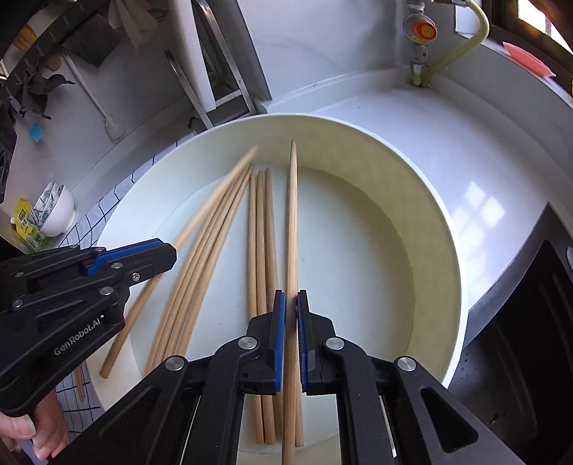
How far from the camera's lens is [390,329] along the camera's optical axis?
134 millimetres

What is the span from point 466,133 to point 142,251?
1.321 feet

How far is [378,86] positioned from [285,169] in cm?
26.4

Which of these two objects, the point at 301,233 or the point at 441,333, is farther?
the point at 301,233

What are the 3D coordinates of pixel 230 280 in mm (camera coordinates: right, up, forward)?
(-46, -38, 179)

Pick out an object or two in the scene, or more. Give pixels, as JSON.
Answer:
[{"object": "yellow packet", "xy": [22, 219]}]

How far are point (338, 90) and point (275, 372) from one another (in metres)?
0.368

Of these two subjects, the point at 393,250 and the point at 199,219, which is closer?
the point at 393,250

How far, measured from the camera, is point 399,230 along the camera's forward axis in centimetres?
16.3

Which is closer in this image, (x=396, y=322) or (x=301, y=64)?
(x=396, y=322)

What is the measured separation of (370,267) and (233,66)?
0.994ft

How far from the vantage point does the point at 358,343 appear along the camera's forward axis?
0.134 metres

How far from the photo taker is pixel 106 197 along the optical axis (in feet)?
1.039

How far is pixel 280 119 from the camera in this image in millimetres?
189

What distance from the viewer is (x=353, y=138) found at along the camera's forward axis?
0.535 ft

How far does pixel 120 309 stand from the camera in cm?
8.5

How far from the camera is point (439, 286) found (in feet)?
0.354

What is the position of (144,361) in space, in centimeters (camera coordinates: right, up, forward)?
(-13.1, -11.6, 15.7)
